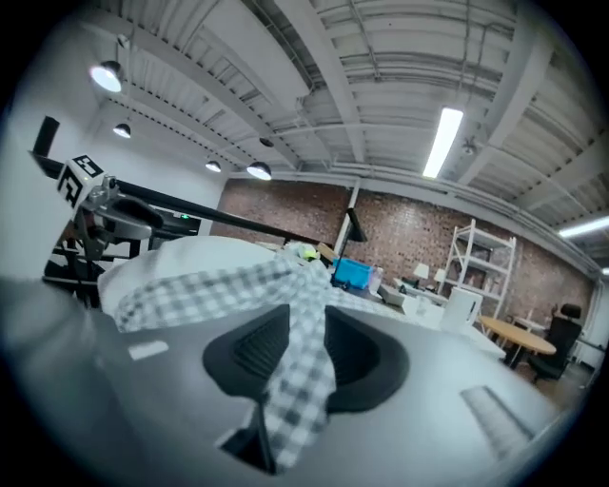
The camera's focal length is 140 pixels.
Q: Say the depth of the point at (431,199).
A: 221.3 centimetres
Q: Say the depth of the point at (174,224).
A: 450.0 centimetres
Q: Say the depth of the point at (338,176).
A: 312.8 centimetres
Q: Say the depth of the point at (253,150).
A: 395.7 centimetres
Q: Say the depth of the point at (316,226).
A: 336.2 centimetres
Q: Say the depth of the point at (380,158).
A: 253.7 centimetres
